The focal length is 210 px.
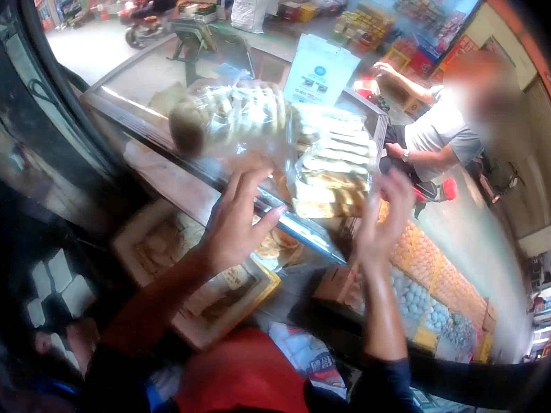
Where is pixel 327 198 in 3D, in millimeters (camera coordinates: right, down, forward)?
(85, -14, 339)

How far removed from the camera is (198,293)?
831mm

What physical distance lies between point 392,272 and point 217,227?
0.95m

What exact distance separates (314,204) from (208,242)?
175mm

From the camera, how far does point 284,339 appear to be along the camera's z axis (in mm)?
1052

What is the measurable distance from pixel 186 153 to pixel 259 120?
14.1 cm

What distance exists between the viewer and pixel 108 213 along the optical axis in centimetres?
59.4

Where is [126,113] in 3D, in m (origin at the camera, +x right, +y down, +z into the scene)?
(-0.335, -0.217, 0.358)

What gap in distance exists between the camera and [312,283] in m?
1.34

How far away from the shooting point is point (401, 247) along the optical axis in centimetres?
96.6

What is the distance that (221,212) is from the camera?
0.27 m

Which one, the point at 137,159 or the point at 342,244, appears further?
the point at 137,159

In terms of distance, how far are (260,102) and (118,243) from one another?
75.1 centimetres

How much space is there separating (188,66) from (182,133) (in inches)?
25.87

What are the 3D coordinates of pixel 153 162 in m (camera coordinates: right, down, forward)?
(-0.442, -0.164, 0.670)

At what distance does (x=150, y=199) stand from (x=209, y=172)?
0.54 meters

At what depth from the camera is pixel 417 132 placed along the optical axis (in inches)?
36.67

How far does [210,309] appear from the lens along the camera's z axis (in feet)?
2.74

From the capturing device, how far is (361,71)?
7.399 ft
